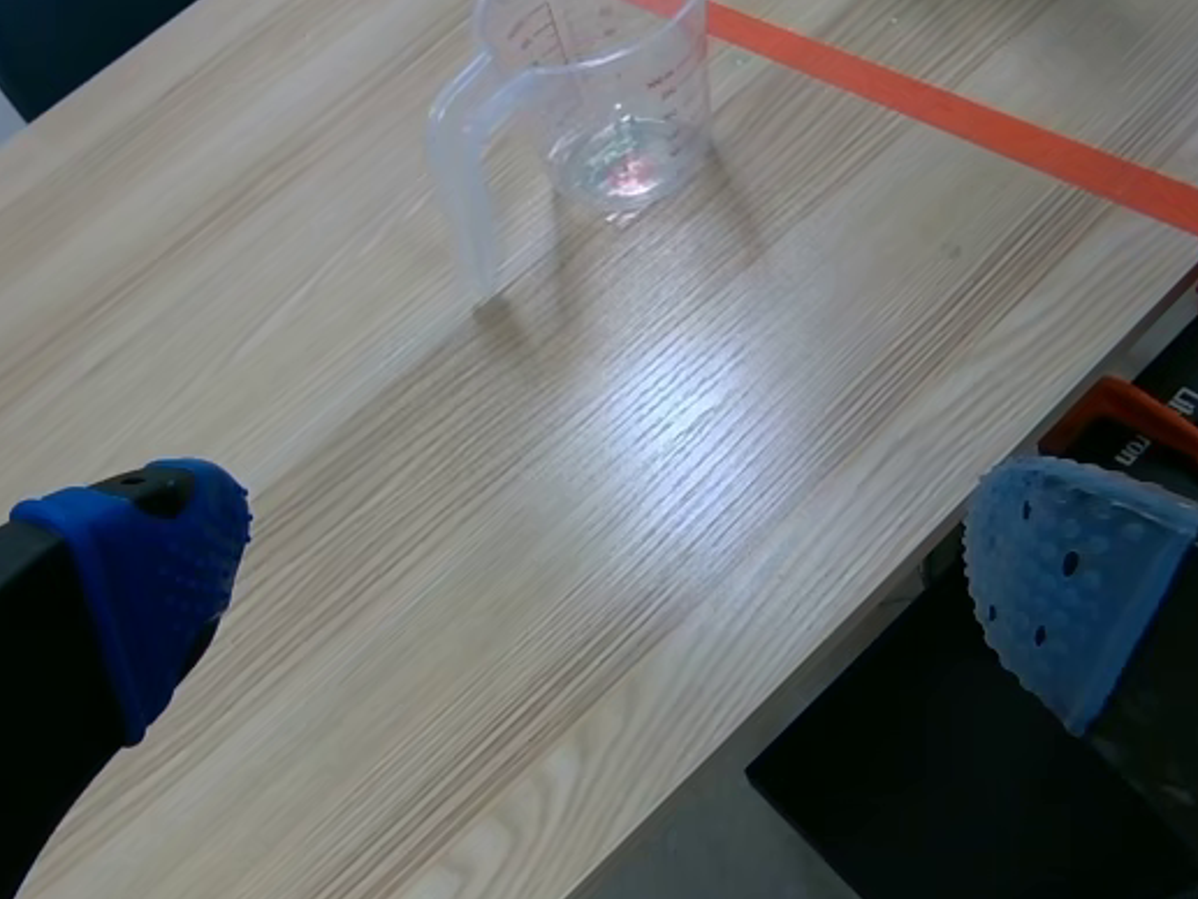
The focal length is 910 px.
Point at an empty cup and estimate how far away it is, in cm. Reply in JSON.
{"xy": [601, 89], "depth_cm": 33.3}
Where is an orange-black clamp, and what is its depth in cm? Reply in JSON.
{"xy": [1155, 434], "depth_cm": 48.4}
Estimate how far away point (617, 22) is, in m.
0.39
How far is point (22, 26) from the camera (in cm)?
59.1
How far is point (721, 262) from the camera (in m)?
0.37
